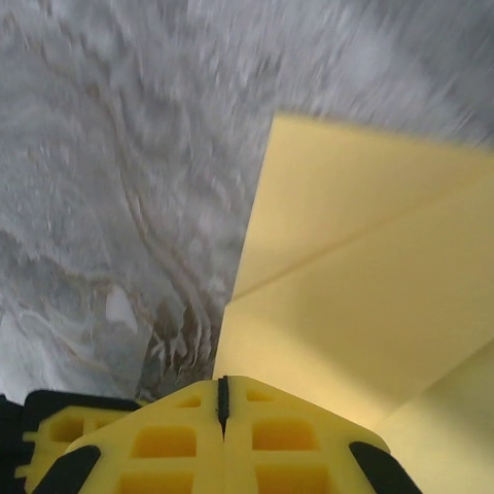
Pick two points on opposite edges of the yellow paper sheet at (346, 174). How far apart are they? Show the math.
True size ≈ 3.0 cm
Endpoints: (320, 121), (372, 227)
Size in the image = √((372 − 320)² + (227 − 121)²) = 118 px
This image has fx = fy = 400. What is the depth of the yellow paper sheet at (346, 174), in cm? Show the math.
Distance from the camera = focal length × true size / size in the image = 400 × 3.0 / 118 = 10.2 cm
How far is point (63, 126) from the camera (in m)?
0.182
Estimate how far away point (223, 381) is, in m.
0.086
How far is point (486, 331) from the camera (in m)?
0.085
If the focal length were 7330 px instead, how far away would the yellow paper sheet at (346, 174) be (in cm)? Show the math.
Distance from the camera = focal length × true size / size in the image = 7330 × 3.0 / 118 = 186.4 cm
